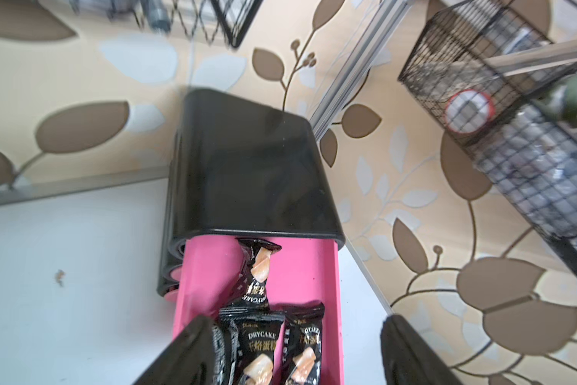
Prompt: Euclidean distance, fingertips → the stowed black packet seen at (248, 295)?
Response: approx. 168 millimeters

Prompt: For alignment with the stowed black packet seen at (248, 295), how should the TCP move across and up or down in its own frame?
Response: 49 millimeters left, 115 millimeters down

